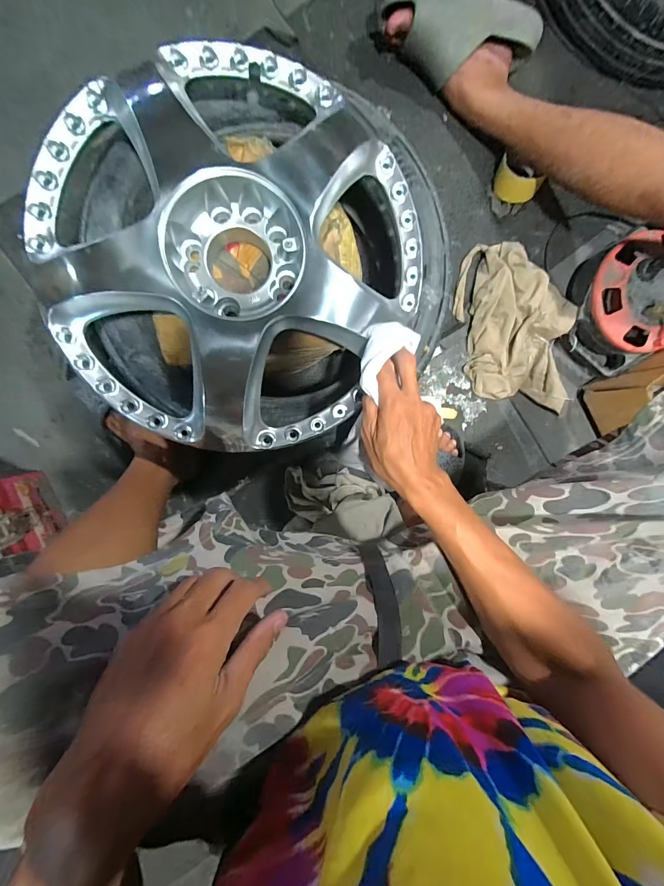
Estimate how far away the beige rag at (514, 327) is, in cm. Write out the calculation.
Endpoints: (509, 242), (509, 398)
Actual size ≈ 29.3 cm
Size in the image = 398 − 242 = 156 px
Focal length ≈ 360 px
Depth = focal length × actual size / size in the image = 360 × 29.3 / 156 = 67.6 cm
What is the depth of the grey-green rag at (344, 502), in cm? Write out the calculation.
Endpoints: (284, 491), (400, 512)
Actual size ≈ 21.2 cm
Size in the image = √((400 − 284)² + (512 − 491)²) = 118 px
Depth = focal length × actual size / size in the image = 360 × 21.2 / 118 = 64.7 cm
